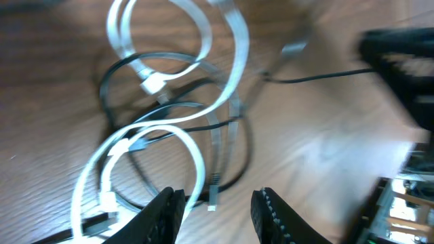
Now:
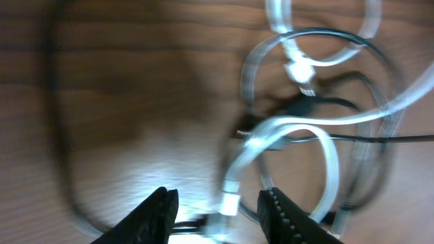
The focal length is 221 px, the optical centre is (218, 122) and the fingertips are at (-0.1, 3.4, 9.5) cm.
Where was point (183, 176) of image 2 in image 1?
[58, 189]
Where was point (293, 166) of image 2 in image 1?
[164, 160]
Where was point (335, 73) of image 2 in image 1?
[186, 82]
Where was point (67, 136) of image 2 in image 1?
out of view
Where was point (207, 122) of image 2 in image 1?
[74, 138]
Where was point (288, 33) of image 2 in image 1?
[133, 56]
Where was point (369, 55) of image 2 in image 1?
[211, 65]
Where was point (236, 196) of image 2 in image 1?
[111, 194]
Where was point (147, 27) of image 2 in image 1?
out of view
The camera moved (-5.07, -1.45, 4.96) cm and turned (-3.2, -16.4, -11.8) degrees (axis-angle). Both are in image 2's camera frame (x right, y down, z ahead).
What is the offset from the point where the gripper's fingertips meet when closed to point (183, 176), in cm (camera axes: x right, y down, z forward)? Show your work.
In image 1: (58, 189)
Lens distortion: small
With the camera's turn undone = (58, 189) rotated by (3.2, 16.4, 11.8) degrees = (133, 144)
Disparity in x = 133 - 183 = -50 px
Pixels from centre = 133 - 218 = -85 px
Depth = (focal length * move right - pixels from centre * move ahead) / disparity = (221 * (-5.07) - (-85) * 4.96) / (-50) = (-1120.47 - (-421.6)) / (-50) = -698.87 / (-50) = 14.0 cm
Right of the camera = (x - centre x) * depth / focal length = (183 - 218) * 14.0 / 221 = -2.2 cm
Down from the camera = (y - centre y) * depth / focal length = (176 - 122) * 14.0 / 221 = 3.4 cm
Offset = (right, down, depth) - fingertips = (-2.2, 3.4, 14.0) - (-0.1, 3.4, 9.5) = (-2.1, 0.0, 4.5) cm
Between the fingers? no
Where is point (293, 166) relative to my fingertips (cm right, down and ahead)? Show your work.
In image 1: (164, 160)
Lens distortion: small
With the camera's turn undone = (164, 160) rotated by (3.2, 16.4, 11.8) degrees = (223, 141)
Disparity in x = 223 - 293 = -70 px
Pixels from centre = 223 - 218 = 5 px
Depth = (focal length * move right - pixels from centre * move ahead) / disparity = (221 * (-5.07) - 5 * 4.96) / (-70) = (-1120.47 - 24.8) / (-70) = -1145.27 / (-70) = 16.4 cm
Right of the camera = (x - centre x) * depth / focal length = (293 - 218) * 16.4 / 221 = 5.6 cm
Down from the camera = (y - centre y) * depth / focal length = (166 - 122) * 16.4 / 221 = 3.3 cm
Offset = (right, down, depth) - fingertips = (5.6, 3.3, 16.4) - (-0.1, 3.4, 9.5) = (5.7, -0.1, 6.9) cm
Between the fingers? no
